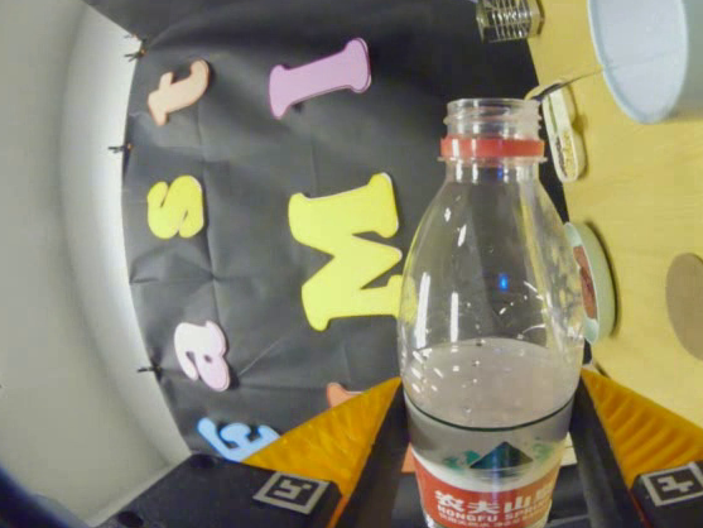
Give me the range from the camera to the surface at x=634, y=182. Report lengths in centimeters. Its depth is about 32.8 centimeters.
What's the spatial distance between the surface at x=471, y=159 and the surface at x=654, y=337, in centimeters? 38.7 centimeters
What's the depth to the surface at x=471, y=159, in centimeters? Roughly 10.2 centimeters from the viewpoint.
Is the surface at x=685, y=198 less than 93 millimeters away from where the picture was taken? no
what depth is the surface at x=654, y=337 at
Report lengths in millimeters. The camera is 342 millimeters from the surface at x=654, y=337.
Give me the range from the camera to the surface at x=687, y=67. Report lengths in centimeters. That's 6.7 centimeters.
